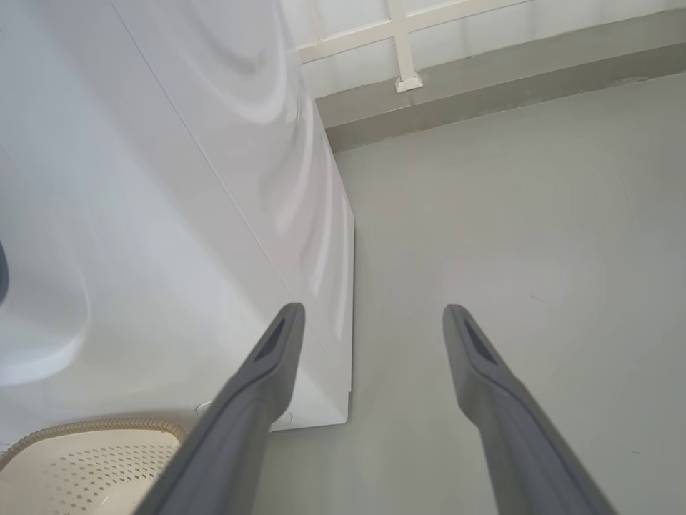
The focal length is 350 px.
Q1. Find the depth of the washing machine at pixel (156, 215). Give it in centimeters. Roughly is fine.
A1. 21 centimeters

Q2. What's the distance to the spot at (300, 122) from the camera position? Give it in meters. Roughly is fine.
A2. 0.50 meters

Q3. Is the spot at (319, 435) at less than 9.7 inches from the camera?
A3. nope

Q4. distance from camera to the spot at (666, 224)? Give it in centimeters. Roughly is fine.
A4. 53 centimeters

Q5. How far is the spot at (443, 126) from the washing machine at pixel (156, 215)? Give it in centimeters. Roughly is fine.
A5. 92 centimeters

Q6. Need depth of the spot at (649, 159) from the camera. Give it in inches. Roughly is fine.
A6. 25 inches

